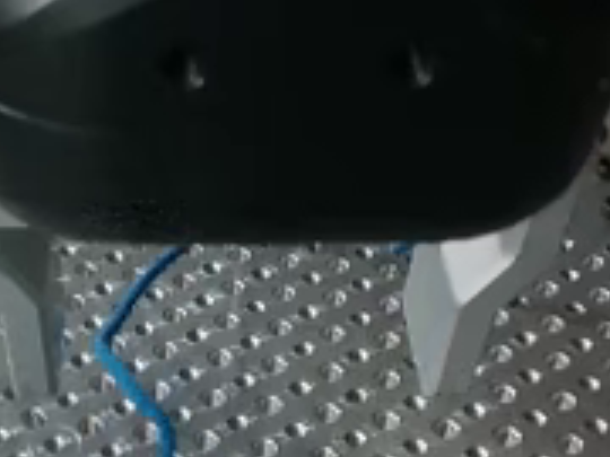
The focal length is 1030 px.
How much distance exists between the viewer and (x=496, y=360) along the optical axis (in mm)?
393

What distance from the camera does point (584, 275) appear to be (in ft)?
1.41

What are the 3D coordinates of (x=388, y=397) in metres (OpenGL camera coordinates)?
(0.029, -0.060, -0.368)

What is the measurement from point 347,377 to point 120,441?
0.09 m

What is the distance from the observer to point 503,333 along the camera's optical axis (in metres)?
0.40

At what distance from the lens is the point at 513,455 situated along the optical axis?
353 millimetres

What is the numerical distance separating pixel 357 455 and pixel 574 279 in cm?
13.4

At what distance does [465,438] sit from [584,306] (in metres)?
0.09

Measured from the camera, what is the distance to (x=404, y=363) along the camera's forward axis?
1.255ft

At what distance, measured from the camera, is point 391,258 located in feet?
1.41

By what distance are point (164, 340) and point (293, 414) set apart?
0.190 feet

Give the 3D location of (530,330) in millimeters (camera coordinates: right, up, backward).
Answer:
(84, -39, -403)

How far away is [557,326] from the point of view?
410 millimetres

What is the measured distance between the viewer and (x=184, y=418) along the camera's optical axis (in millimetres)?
355

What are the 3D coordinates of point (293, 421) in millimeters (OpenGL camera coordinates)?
(-4, -67, -356)

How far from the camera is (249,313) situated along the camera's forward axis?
39.7 centimetres
